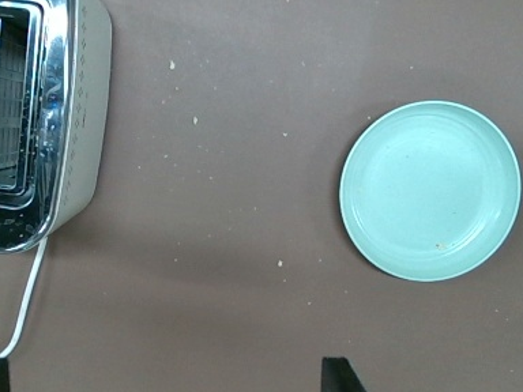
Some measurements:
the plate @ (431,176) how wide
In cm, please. About 19.6 cm, judging by the image.
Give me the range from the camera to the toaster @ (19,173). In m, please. I'd estimate 0.411 m.
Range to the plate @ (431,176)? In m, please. 0.586 m or so.
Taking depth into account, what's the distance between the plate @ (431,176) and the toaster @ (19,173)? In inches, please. My estimate is 17.1 in.
